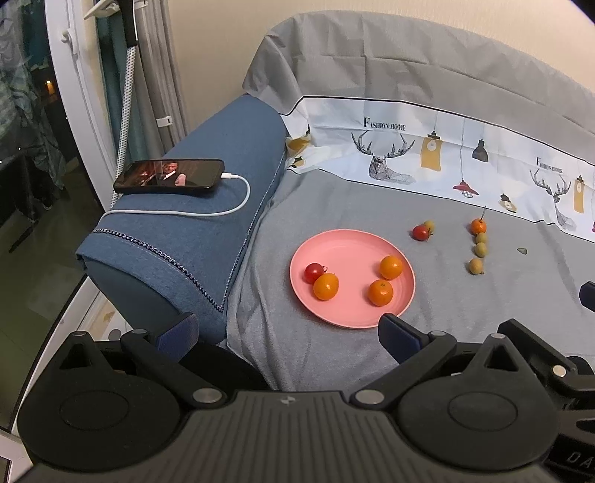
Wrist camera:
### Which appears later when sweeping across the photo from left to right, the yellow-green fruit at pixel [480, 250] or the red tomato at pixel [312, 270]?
the yellow-green fruit

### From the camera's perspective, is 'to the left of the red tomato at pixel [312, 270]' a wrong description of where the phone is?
no

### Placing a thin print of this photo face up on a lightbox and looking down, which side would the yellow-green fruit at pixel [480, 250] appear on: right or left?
right

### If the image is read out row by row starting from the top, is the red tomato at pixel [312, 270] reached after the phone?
yes

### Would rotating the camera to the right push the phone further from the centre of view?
yes

